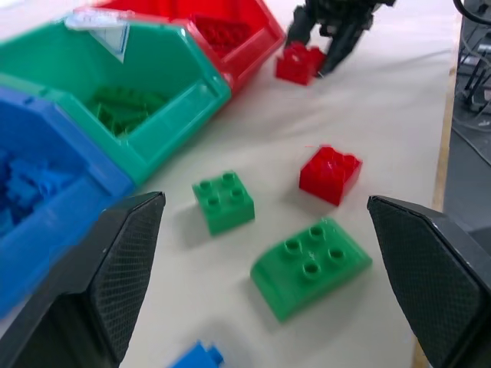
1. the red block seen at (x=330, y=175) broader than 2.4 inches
No.
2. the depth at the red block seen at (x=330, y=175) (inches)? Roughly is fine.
About 8 inches.
